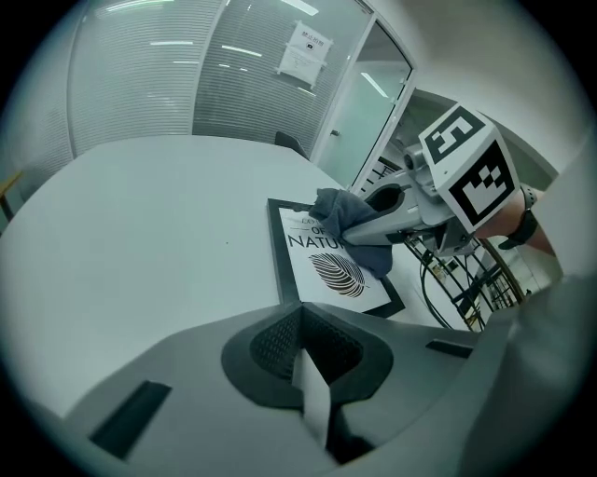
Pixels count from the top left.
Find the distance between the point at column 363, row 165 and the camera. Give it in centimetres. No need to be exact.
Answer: Close to 185 cm.
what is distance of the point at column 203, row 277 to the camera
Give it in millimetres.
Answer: Looks like 104 mm.
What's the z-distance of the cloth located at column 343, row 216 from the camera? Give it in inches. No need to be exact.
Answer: Close to 6 in.
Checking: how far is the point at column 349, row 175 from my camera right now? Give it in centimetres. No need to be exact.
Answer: Looks like 205 cm.
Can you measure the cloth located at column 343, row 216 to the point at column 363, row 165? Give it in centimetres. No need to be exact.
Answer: Around 216 cm.
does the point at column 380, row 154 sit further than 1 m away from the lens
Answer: Yes.
